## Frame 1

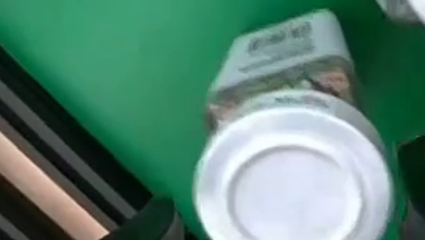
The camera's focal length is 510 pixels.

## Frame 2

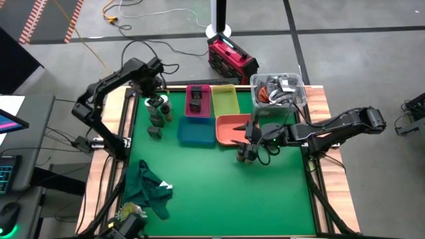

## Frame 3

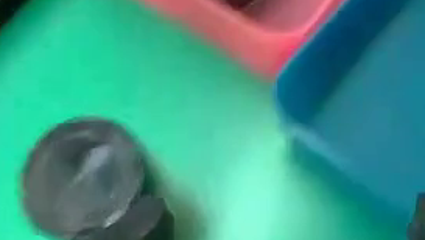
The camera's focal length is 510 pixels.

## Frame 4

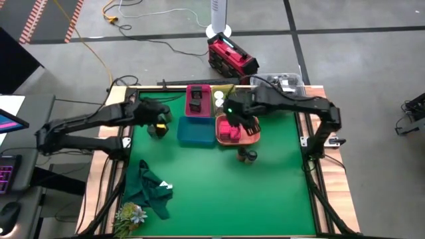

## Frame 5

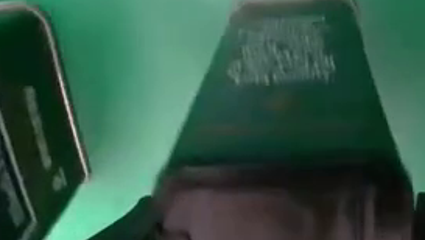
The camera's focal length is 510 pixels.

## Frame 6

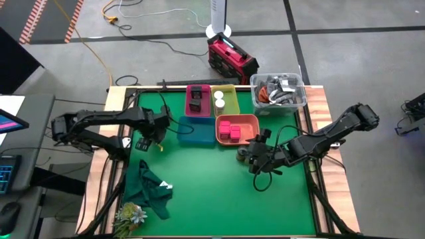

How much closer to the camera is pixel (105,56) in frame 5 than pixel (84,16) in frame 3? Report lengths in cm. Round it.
18 centimetres
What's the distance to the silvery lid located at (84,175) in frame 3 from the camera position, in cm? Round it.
18 centimetres
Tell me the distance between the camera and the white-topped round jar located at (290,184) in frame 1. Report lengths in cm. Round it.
13 centimetres
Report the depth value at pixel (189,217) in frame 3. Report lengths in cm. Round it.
28 centimetres
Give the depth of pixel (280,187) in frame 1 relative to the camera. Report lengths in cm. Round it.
13 centimetres
